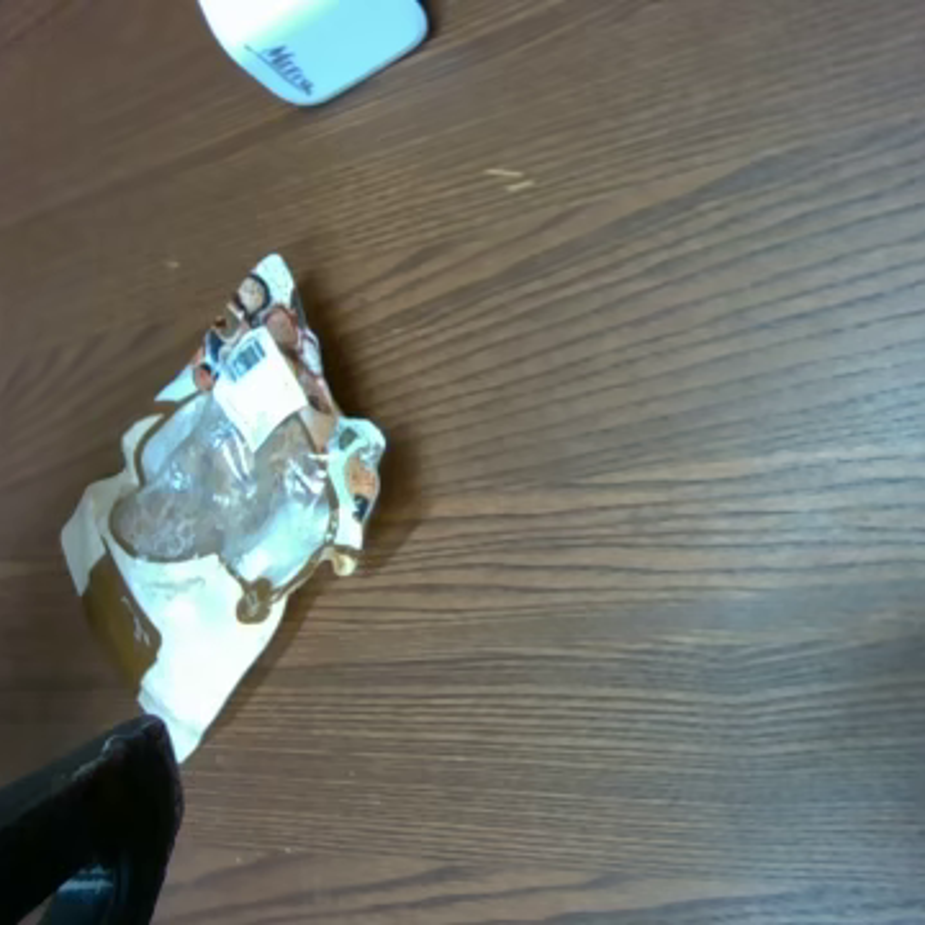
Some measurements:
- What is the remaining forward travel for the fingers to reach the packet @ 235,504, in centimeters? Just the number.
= 28.1
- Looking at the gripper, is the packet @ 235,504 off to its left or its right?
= left
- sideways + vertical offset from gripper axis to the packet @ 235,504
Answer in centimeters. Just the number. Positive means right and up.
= [-16.7, -11.5]
